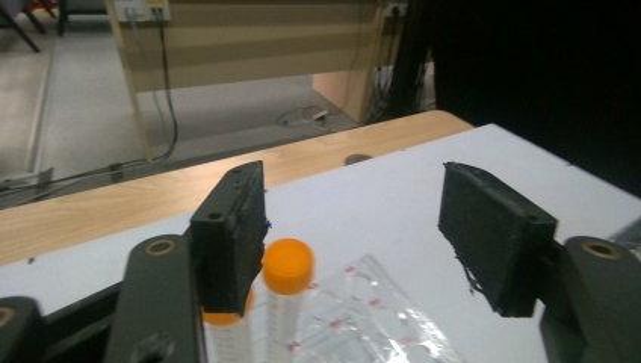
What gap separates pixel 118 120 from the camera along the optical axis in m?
1.80

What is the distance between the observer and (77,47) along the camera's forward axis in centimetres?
268.5

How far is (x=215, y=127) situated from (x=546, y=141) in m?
1.52

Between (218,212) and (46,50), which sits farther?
(46,50)

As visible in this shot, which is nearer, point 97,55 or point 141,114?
point 141,114

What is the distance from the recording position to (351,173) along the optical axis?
388 mm

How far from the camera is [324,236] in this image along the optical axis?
0.30m

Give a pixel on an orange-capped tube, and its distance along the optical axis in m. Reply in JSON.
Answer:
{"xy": [286, 298], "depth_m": 0.131}

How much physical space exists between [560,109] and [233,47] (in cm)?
121.2

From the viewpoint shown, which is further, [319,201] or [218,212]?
[319,201]

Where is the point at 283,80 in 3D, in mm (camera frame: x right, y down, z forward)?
(-273, -750, 2447)

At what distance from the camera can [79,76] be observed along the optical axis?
7.316ft

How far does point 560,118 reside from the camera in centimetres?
99.5

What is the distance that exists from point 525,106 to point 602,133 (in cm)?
23.6

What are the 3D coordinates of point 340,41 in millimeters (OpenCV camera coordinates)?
(102, -683, 1599)

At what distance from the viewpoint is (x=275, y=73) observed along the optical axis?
1.54 metres

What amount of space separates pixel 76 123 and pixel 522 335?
2.13 metres

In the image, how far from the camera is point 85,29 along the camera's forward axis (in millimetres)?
3115
